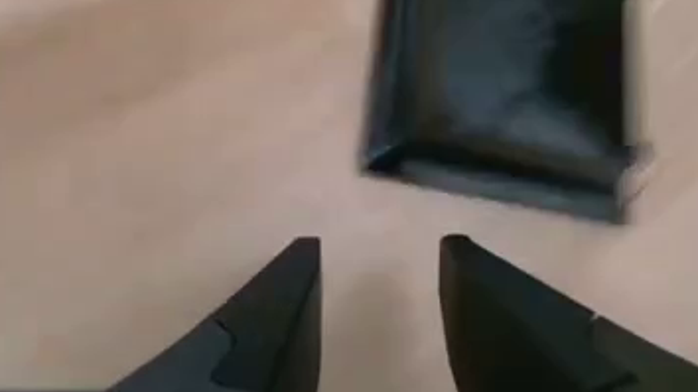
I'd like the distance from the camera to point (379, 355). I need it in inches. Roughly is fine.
~5in
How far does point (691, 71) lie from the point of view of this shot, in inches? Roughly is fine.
~6in
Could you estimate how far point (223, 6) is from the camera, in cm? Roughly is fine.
~13cm
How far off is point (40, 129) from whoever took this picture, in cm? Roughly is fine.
~11cm
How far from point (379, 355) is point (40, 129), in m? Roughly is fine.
~0.07m
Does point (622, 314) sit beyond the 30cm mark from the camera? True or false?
False
